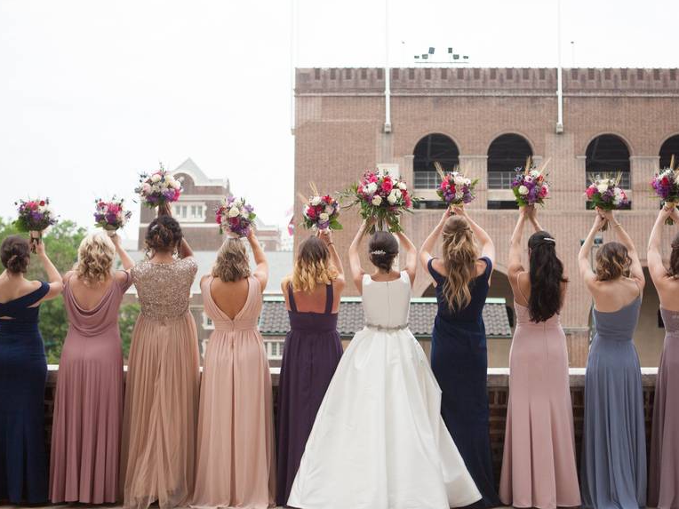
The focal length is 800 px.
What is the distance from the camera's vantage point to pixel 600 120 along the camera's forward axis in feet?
95.0

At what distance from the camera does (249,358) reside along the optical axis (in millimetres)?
6324

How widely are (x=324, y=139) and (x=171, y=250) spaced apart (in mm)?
23344

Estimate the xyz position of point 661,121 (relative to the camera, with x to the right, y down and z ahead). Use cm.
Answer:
(1176, -487, 2892)

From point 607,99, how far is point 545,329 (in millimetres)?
25031

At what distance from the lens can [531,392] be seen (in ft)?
20.2

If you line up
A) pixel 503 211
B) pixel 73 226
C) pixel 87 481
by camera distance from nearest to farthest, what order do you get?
pixel 87 481
pixel 503 211
pixel 73 226

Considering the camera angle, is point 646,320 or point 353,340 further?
point 646,320

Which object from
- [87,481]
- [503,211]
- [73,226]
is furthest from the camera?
[73,226]

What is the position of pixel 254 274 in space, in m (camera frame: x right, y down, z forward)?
(-0.68, 0.16, 6.47)

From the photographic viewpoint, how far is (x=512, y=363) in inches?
245

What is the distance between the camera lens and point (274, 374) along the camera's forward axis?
6932mm

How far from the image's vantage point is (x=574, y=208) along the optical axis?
2857 centimetres

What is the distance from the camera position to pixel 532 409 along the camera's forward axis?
6.14 metres

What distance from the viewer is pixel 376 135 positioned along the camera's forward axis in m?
29.2

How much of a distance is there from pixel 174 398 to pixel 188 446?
399 mm

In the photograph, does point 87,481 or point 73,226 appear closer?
point 87,481

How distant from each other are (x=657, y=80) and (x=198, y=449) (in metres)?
27.3

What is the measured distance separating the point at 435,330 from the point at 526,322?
28.1 inches

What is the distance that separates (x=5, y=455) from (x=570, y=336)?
23.9 m

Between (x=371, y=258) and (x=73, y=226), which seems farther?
(x=73, y=226)

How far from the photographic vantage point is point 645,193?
93.9ft

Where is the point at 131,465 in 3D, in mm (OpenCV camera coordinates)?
(-1601, 1620, 6259)
